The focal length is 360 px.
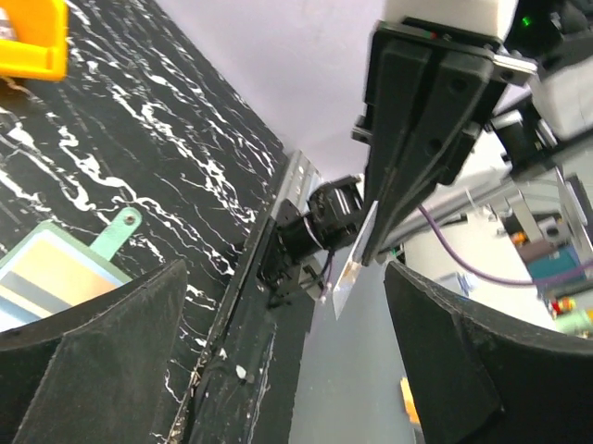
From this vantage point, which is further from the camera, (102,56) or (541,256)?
(541,256)

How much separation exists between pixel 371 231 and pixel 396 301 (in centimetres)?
8.7

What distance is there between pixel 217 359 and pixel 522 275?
2834mm

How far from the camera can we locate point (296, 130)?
760mm

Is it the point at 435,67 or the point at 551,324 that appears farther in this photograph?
the point at 551,324

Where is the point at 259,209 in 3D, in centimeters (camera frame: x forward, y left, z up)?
(57.0, 4.7, 2.4)

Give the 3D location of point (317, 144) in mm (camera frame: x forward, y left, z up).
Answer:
(774, -59, 171)

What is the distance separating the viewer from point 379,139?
0.659 ft

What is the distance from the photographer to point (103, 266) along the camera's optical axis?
0.318m

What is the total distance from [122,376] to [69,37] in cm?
47.8

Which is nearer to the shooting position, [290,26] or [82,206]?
[82,206]

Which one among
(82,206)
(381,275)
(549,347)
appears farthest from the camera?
(381,275)

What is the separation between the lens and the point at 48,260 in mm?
281

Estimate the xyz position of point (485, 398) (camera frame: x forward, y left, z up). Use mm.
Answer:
(75, -41, -36)

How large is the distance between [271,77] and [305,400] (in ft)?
1.844

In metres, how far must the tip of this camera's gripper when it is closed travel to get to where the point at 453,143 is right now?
0.132

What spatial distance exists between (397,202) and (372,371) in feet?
1.569

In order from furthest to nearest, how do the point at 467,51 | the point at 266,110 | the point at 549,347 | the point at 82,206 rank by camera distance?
1. the point at 266,110
2. the point at 82,206
3. the point at 467,51
4. the point at 549,347

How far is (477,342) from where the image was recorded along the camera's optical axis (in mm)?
78

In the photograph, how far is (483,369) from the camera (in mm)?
76

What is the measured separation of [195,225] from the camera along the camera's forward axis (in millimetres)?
443

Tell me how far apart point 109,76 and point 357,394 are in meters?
0.554

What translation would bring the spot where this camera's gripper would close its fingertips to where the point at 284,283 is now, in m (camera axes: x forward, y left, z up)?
(0.367, 0.005, -0.065)

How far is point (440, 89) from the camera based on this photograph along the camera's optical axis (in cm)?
17.4

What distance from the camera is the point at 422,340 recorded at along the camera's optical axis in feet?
0.359

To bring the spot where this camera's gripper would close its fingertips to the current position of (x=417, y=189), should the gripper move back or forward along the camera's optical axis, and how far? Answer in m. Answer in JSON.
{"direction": "forward", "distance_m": 0.061}

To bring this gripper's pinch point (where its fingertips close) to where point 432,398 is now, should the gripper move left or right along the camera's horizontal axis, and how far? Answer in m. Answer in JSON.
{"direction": "right", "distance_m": 0.042}
